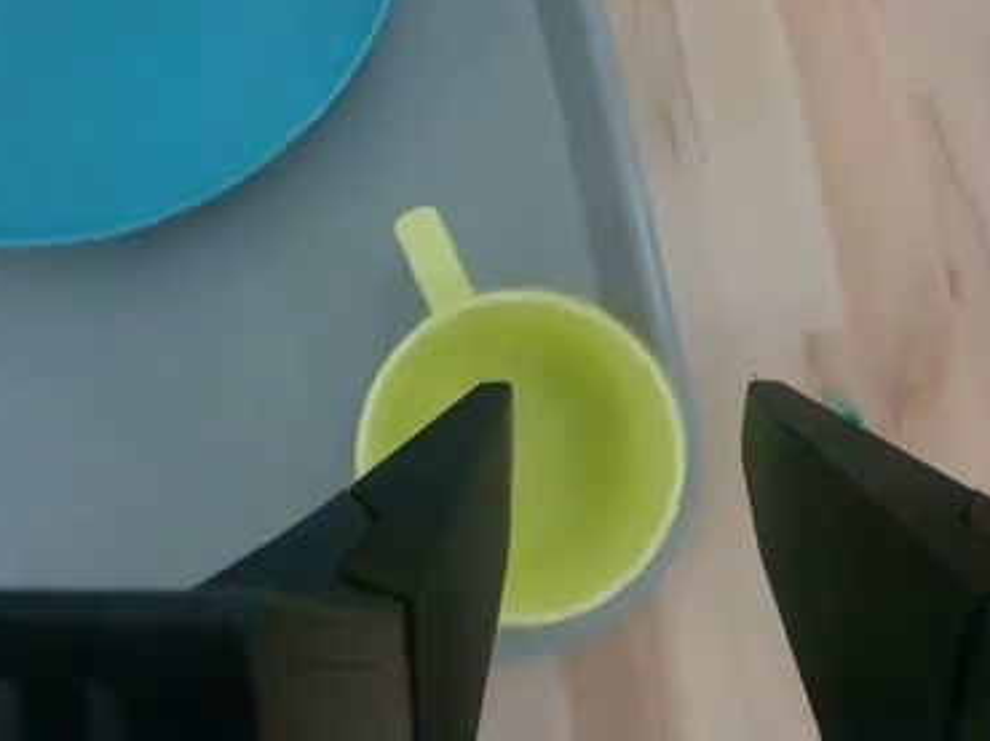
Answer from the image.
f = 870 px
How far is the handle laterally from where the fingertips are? 4.4 cm left
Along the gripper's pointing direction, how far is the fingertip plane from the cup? Approx. 15.9 cm
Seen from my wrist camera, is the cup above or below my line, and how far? 9.9 cm down
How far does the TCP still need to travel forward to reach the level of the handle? Approx. 13.6 cm
